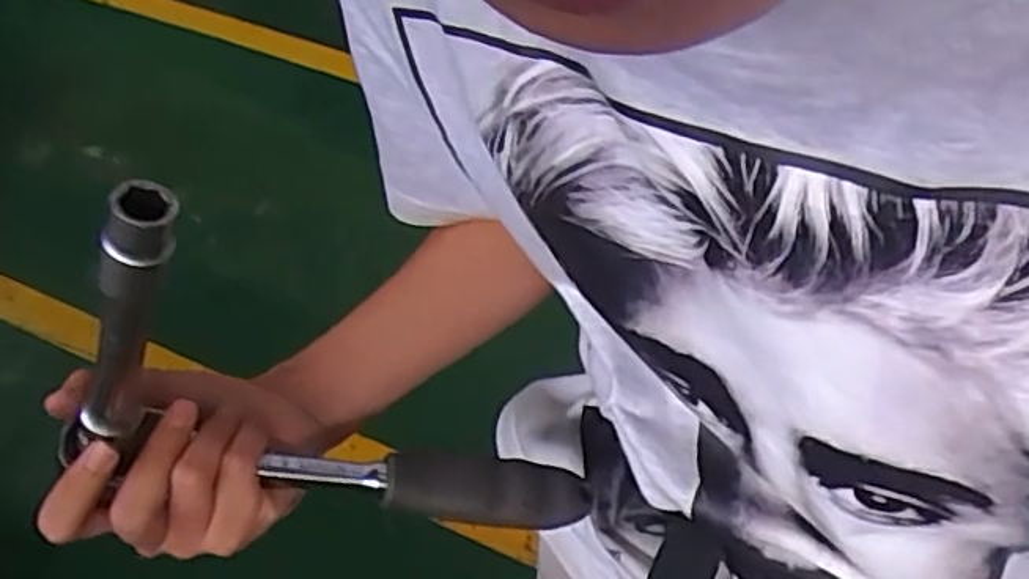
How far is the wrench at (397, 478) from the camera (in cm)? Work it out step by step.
Edges: (114, 188), (584, 518)
Physical span across the view ≈ 24.8 cm
Apparent span = √((584 - 114)² + (518 - 188)²) = 574 px
Focal length ≈ 900 px
Depth = focal length · physical span / apparent span = 900 · 24.8 / 574 = 38.9 cm
